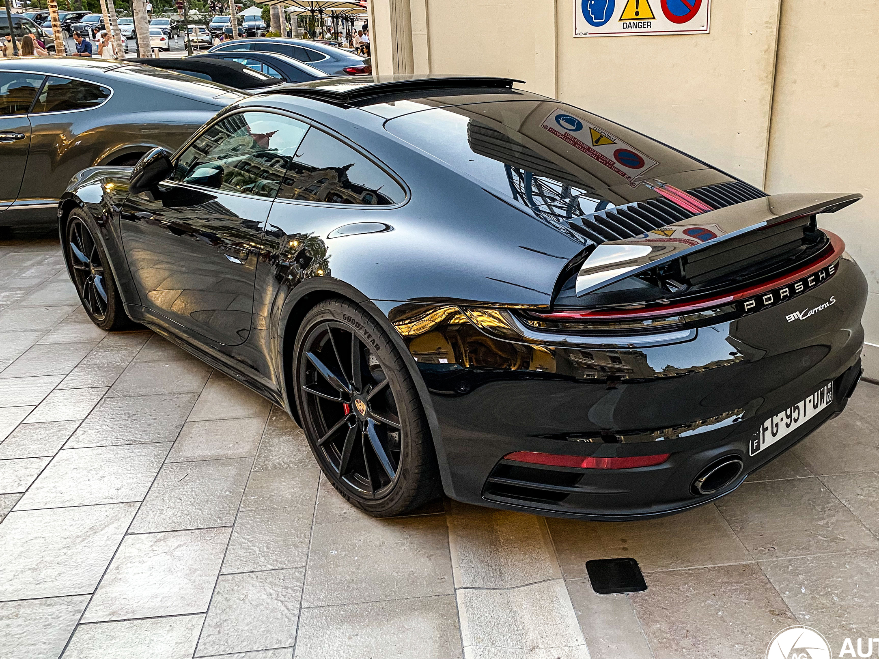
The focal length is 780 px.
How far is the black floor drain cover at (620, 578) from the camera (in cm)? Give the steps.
Opposite edges: (589, 578), (642, 574)
Real size ~ 17.4 cm
Size in pixels = sqrt((642 - 589)**2 + (578 - 574)**2) = 53 px
Depth = focal length * real size / size in pixels = 780 * 17.4 / 53 = 256.1 cm
